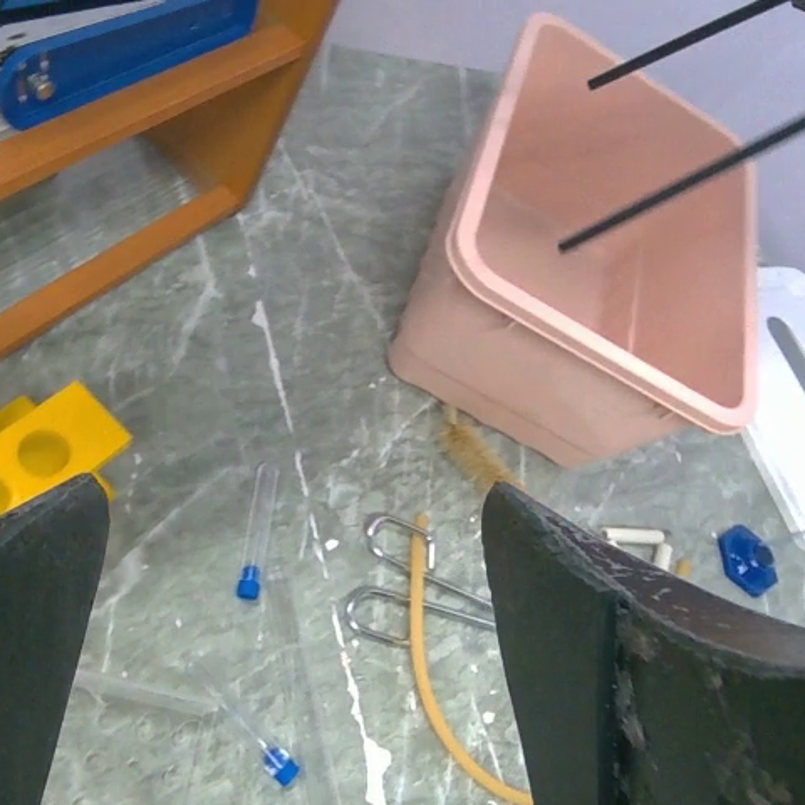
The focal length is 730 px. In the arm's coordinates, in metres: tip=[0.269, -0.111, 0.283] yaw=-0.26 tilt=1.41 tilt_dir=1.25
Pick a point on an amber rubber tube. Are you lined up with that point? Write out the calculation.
Amber rubber tube: pixel (420, 569)
Spot straight below the gripper: (111, 678)
Gap right in the picture ≈ 0.176 m
Gap up in the picture ≈ 0.076 m
Picture right, in the arm's axes = (cos(yaw), sin(yaw)) = (cos(-0.26), sin(-0.26)) = (0.966, -0.257)
Picture up, in the arm's axes = (-sin(yaw), cos(yaw)) = (0.257, 0.966)
Move = gap right × picture right + gap up × picture up = 0.176 × (0.966, -0.257) + 0.076 × (0.257, 0.966) = (0.190, 0.028) m
New position = tip + move = (0.269, -0.111) + (0.190, 0.028) = (0.459, -0.083) m
Distance to move = √(0.190² + 0.028²) = 0.192 m
Lined up (within 0.02 m)? 0.192 ≥ 0.02, so no
